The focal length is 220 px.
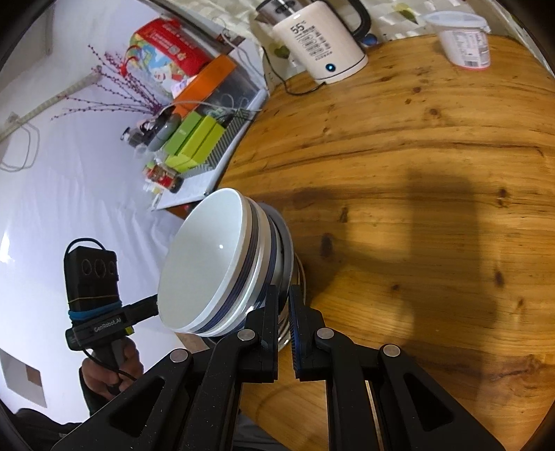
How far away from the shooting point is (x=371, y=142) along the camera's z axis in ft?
0.786

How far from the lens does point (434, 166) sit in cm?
16.9

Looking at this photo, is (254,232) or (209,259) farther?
(209,259)

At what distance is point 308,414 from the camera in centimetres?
14.0

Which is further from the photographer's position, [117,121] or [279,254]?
[117,121]

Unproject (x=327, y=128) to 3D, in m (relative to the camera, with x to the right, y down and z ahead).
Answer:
(0.079, -0.155, 0.311)

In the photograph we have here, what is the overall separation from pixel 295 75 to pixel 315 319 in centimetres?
68.7

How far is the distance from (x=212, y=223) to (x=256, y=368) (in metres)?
0.133

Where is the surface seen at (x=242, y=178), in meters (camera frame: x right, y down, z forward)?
(-0.071, -0.094, 0.421)

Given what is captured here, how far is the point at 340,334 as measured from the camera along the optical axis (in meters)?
0.072

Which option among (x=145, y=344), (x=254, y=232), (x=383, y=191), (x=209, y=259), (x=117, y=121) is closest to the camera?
(x=254, y=232)

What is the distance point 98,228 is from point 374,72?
1280 millimetres

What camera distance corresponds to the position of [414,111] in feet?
0.691

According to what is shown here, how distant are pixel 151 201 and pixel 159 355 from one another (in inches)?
38.52

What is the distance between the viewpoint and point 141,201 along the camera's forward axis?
39.58 inches

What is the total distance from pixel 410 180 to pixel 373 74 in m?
0.272

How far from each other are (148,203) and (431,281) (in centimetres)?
124.0

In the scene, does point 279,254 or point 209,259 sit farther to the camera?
point 209,259

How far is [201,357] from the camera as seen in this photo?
0.218ft

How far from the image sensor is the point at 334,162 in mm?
268

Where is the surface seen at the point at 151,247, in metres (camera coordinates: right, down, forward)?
(-0.710, 0.115, 1.055)

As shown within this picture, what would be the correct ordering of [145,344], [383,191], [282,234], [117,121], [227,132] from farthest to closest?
[145,344], [117,121], [227,132], [383,191], [282,234]

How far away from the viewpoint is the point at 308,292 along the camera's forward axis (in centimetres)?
20.9
